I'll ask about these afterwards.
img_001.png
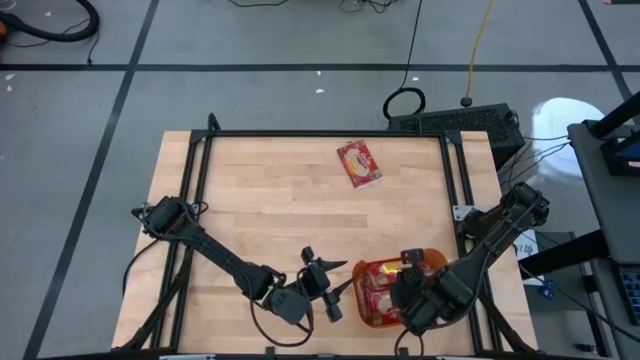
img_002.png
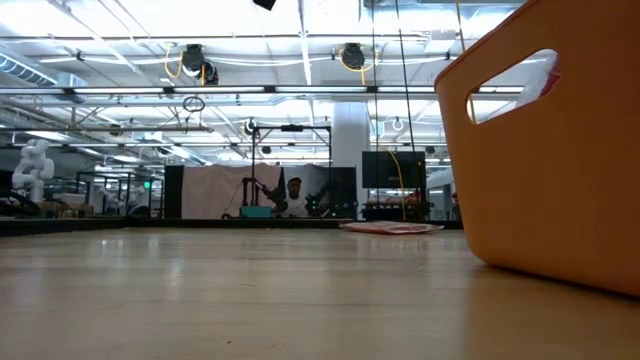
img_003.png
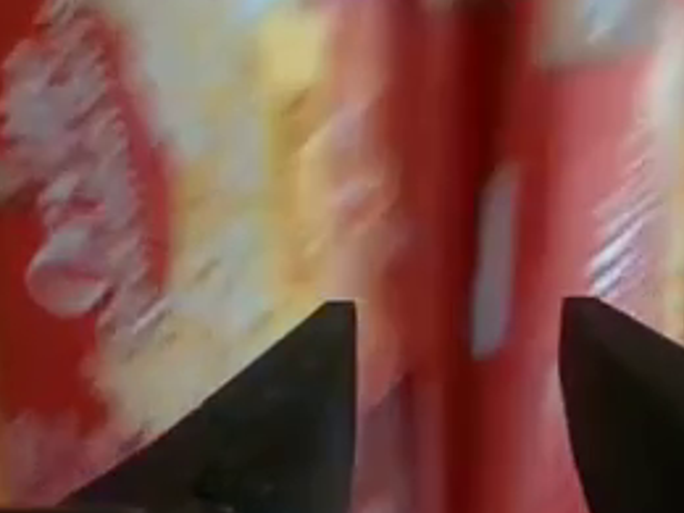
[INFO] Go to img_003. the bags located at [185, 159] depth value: 16cm.
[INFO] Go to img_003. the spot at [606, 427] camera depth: 9cm.
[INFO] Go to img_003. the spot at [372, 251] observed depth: 16cm.
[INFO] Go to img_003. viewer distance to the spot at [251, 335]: 16cm.
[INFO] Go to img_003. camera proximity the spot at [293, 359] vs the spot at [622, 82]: The spot at [293, 359].
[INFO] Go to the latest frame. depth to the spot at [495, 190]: 16cm.
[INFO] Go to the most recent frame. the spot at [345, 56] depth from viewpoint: 15cm.
